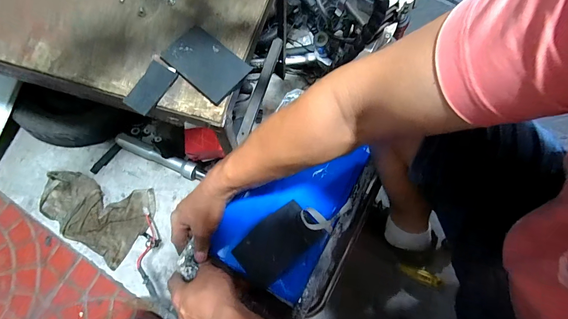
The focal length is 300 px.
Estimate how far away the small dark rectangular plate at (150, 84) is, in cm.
44.3
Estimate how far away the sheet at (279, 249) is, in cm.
47.9
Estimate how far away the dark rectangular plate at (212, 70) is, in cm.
45.5
